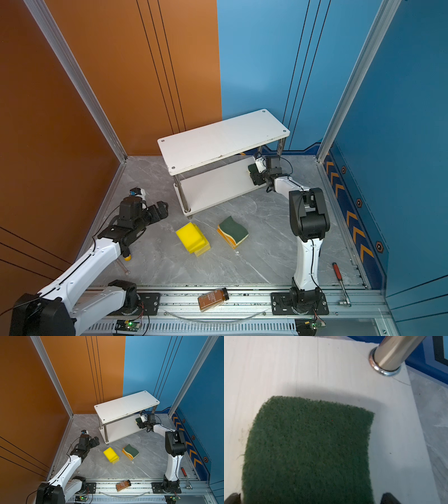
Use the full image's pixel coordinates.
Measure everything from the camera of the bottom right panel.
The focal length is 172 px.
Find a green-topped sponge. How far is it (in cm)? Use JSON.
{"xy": [307, 446], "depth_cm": 9.3}
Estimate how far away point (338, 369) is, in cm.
15.0
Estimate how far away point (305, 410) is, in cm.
10.1
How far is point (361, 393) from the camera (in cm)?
14.3
